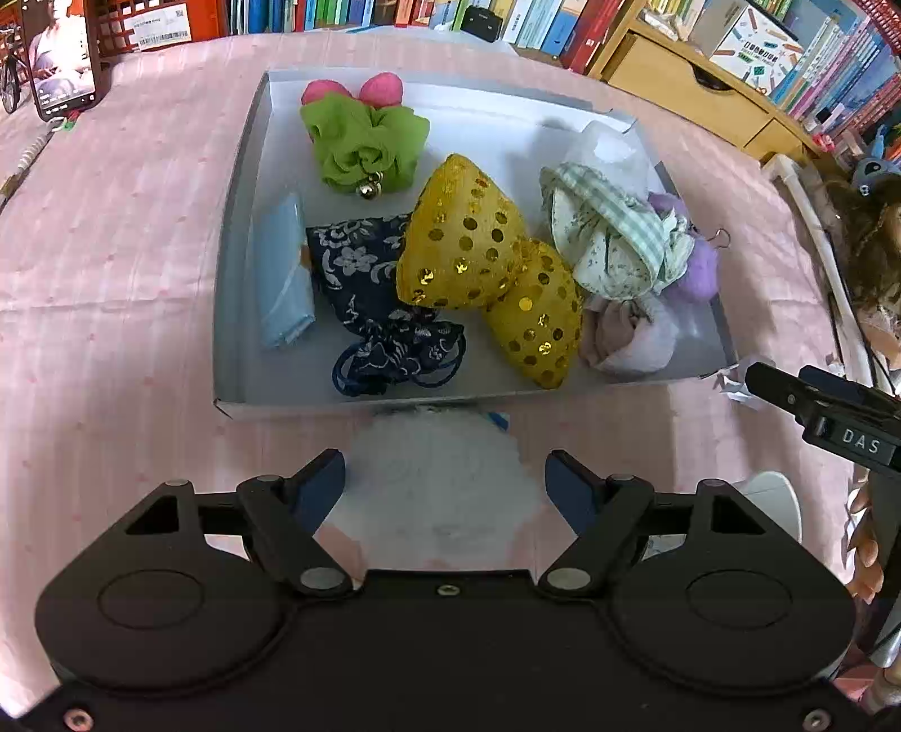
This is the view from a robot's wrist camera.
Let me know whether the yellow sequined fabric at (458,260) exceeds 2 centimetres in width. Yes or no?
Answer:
yes
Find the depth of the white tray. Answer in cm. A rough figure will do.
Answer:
28 centimetres
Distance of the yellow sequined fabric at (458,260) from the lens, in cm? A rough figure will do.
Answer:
17 centimetres
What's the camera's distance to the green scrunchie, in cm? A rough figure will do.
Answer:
19 centimetres
